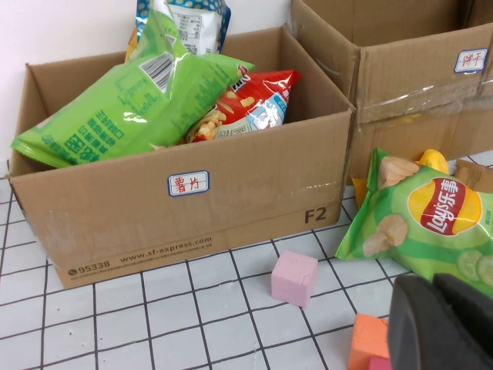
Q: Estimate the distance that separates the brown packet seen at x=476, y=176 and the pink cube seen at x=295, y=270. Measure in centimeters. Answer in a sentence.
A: I'd say 27.3 centimetres.
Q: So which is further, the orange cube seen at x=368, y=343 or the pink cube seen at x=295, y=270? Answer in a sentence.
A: It's the pink cube.
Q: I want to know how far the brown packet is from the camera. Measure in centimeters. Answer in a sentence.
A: Its depth is about 55.8 centimetres.
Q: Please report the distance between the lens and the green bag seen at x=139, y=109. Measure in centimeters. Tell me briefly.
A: 39.9 centimetres from the camera.
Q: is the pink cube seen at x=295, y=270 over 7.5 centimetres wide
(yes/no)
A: no
